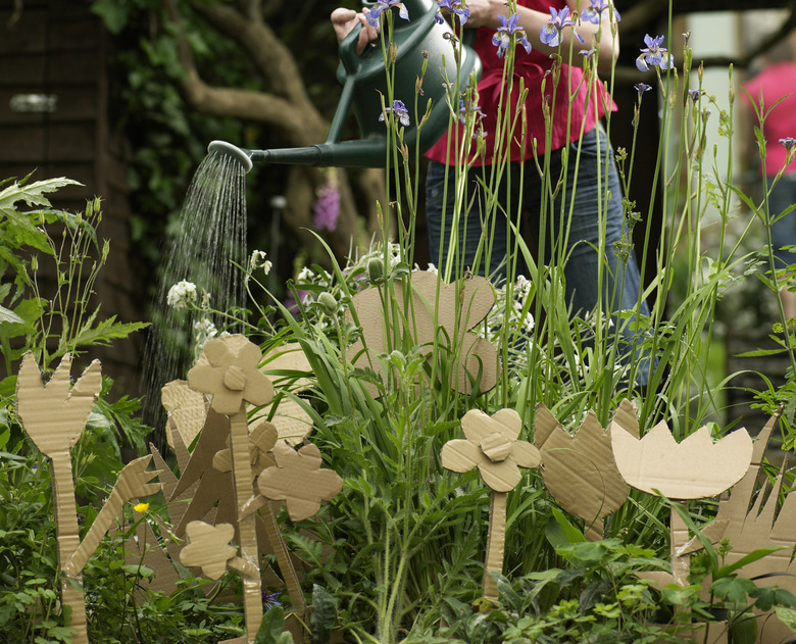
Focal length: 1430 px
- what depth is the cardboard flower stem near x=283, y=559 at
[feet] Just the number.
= 7.1
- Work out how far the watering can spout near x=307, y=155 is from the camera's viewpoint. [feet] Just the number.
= 8.8
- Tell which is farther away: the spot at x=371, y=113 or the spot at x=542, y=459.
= spot at x=371, y=113
